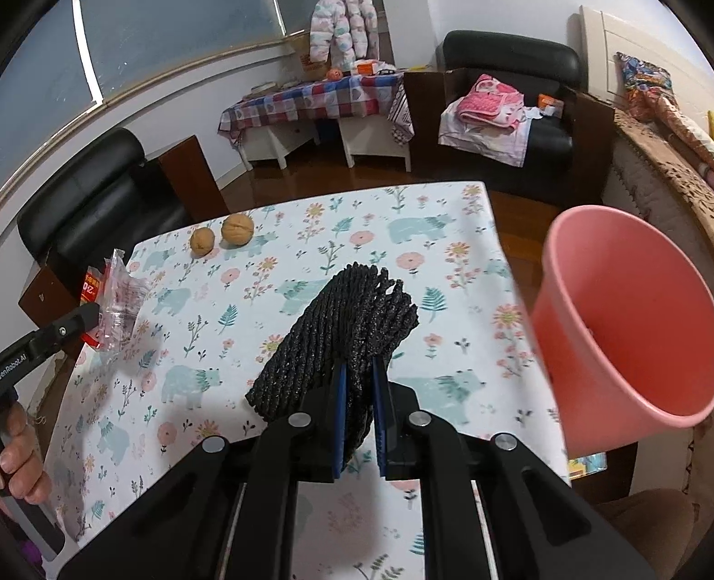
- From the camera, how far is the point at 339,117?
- Approximately 124.4 cm
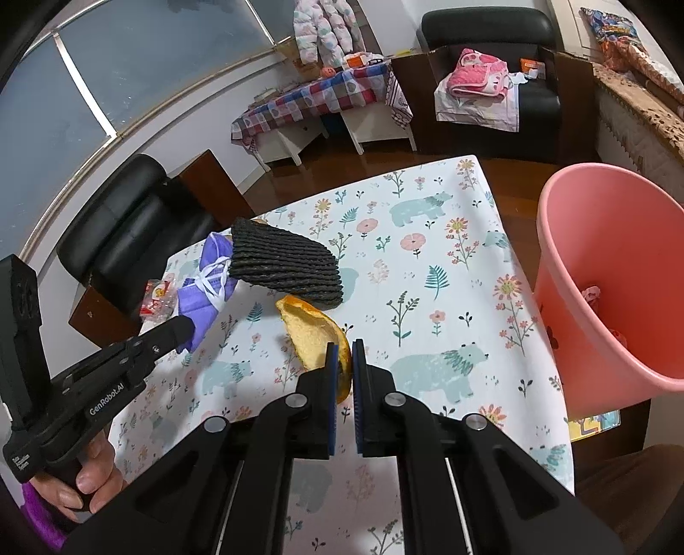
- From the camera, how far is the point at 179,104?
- Approximately 119.3 cm
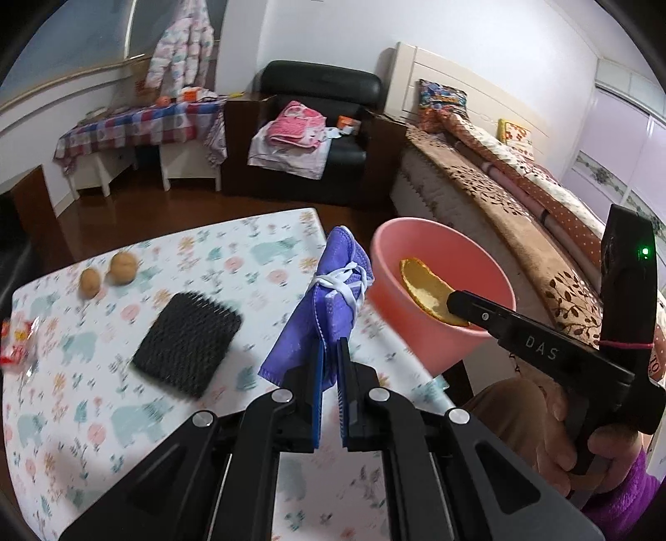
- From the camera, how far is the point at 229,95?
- Approximately 114.1 cm
